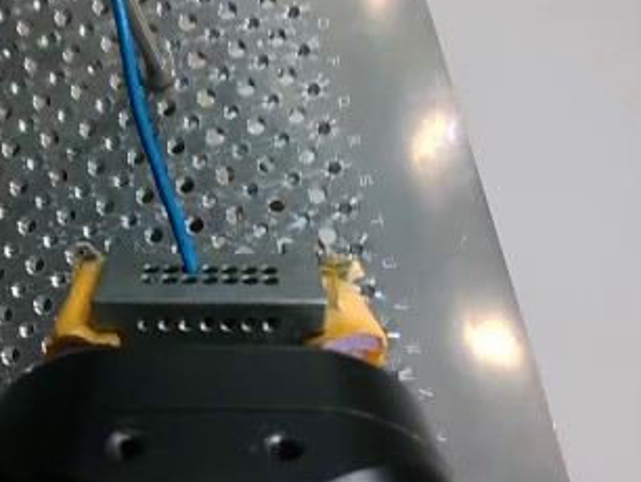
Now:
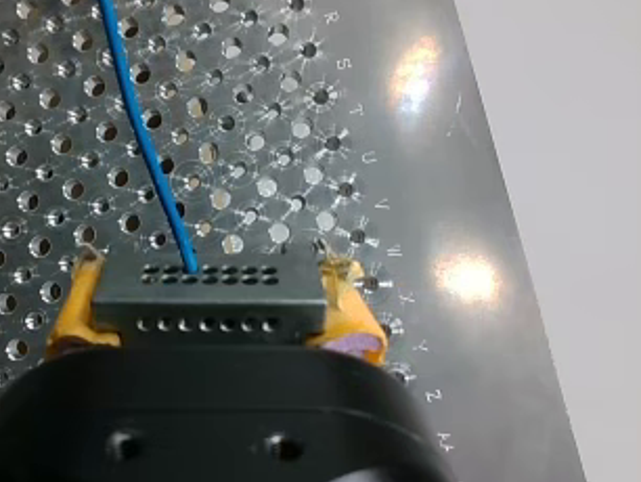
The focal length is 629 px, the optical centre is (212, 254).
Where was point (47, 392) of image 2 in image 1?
on the gripper
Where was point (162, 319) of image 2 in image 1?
on the gripper
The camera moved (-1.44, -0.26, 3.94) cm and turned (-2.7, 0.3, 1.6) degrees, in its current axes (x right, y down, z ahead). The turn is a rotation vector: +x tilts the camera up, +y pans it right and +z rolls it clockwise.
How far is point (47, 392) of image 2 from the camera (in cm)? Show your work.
Same point in image 1: it moves with the camera, so can't triangulate
Estimated depth ≈ 8.0 cm
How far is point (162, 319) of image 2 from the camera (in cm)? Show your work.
Same point in image 1: it moves with the camera, so can't triangulate
Estimated depth ≈ 11.2 cm
